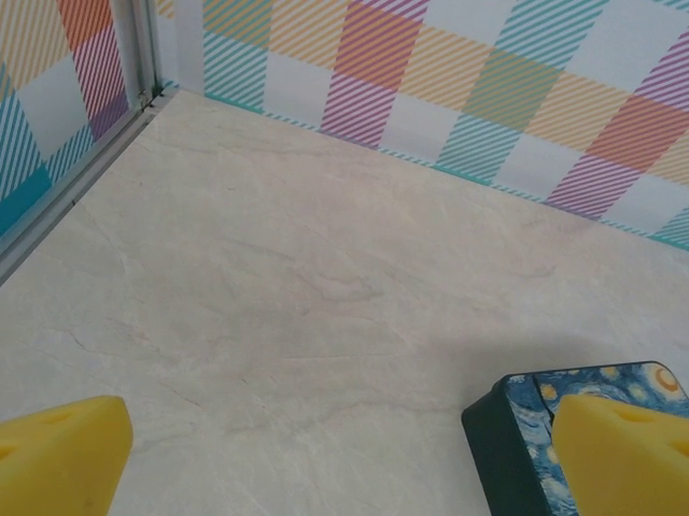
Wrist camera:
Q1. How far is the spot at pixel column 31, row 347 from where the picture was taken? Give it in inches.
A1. Roughly 13.1 inches.

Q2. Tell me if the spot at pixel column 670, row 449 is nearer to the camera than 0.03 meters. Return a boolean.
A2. False

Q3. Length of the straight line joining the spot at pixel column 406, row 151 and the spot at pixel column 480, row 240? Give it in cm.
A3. Around 17.5 centimeters.

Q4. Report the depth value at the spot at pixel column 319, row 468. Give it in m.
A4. Around 0.325 meters.

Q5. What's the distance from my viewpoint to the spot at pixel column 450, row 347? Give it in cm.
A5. 42.0 centimeters, roughly.

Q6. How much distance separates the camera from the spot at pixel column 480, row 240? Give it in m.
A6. Around 0.526 meters.

